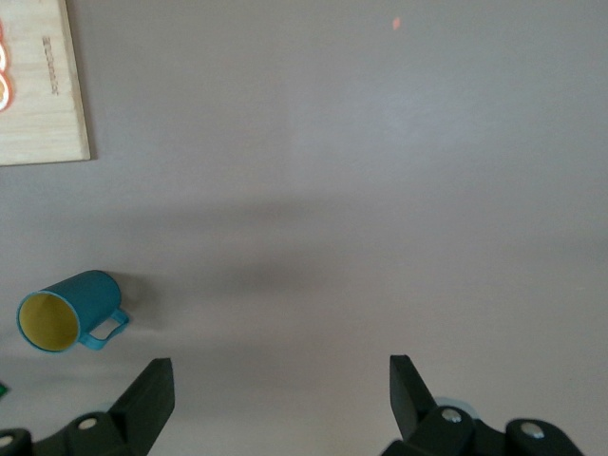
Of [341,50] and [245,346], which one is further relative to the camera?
[245,346]

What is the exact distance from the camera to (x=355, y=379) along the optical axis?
0.533 m

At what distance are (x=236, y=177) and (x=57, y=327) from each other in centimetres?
30.5

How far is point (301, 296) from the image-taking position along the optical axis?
0.516 metres

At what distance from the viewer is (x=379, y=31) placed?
1.457ft

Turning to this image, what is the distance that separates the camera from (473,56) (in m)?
0.440

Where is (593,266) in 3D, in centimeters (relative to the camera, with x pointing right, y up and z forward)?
(37.4, -4.8, 47.4)

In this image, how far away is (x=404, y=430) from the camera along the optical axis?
4.93 inches

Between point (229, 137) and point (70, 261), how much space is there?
0.302 meters

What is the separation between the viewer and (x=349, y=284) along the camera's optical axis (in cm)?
50.7

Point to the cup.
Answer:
[67, 313]

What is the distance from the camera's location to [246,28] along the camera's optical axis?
457 mm

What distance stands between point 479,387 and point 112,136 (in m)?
0.619

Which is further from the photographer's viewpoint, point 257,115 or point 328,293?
point 328,293

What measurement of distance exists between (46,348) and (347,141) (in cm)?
45.7

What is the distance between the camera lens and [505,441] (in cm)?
9.8

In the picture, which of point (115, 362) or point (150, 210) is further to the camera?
point (115, 362)

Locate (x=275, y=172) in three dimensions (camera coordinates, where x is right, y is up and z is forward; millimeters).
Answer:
(-41, 75, 487)
